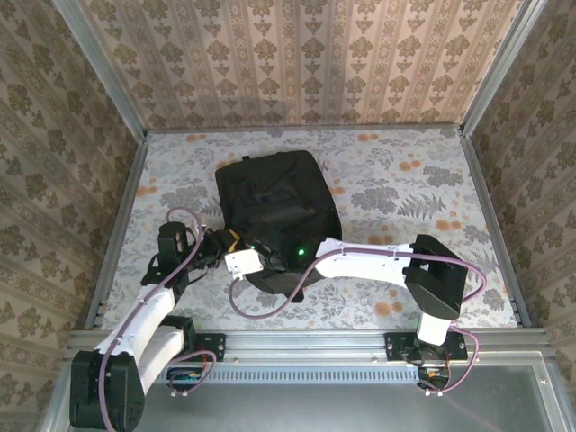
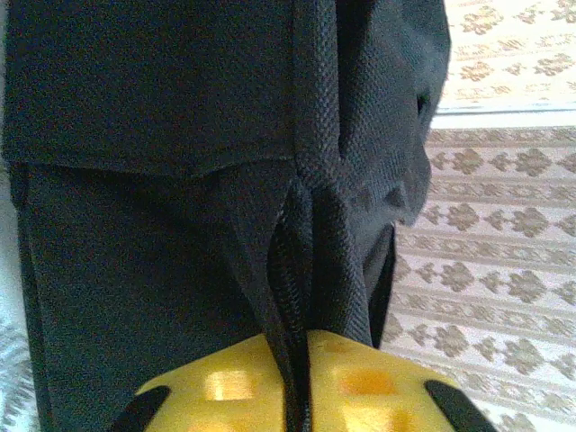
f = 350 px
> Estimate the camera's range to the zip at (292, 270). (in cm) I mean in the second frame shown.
7.8 centimeters
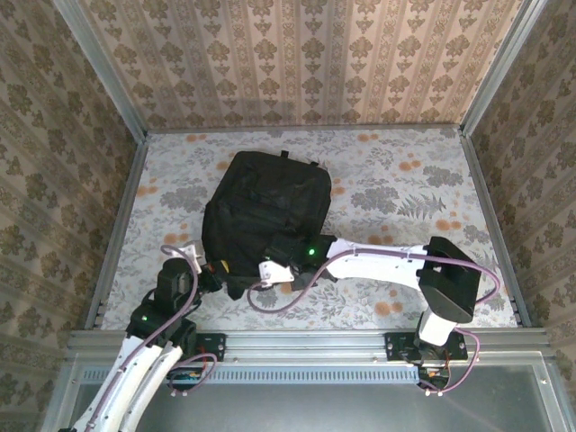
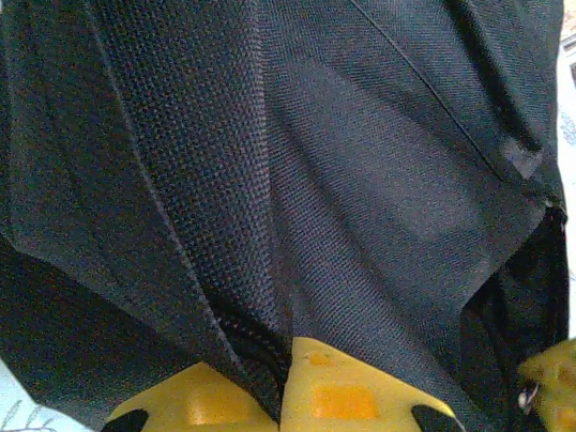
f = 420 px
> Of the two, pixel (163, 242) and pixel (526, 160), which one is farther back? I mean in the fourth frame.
Pixel (526, 160)
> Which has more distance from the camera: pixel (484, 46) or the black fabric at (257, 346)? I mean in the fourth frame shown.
Pixel (484, 46)
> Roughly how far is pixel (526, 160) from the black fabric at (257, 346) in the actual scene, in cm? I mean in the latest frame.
23.9 centimeters
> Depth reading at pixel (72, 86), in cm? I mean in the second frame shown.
10.6 centimeters
